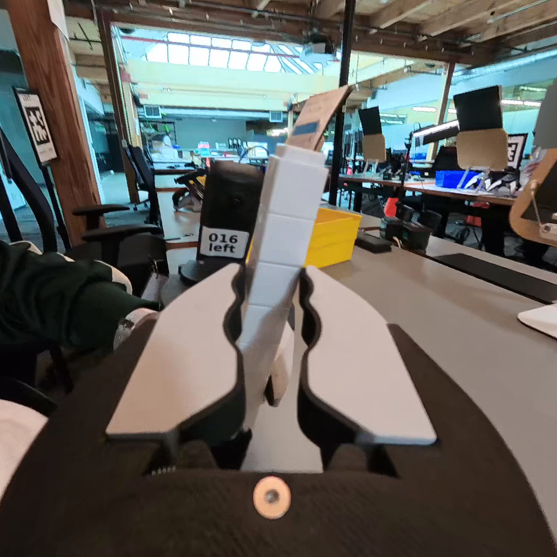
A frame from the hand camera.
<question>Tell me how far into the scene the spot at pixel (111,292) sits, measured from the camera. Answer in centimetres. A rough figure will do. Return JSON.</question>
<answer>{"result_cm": 33}</answer>
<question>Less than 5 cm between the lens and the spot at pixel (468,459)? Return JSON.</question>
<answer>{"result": false}</answer>
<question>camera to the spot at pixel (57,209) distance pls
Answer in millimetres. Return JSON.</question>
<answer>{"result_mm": 1499}</answer>
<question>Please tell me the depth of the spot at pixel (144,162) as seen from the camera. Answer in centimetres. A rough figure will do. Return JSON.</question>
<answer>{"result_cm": 241}</answer>
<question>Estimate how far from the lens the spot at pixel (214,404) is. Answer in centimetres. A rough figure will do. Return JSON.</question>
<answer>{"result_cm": 7}</answer>
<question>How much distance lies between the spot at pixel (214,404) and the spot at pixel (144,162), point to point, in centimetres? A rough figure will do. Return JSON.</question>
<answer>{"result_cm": 273}</answer>
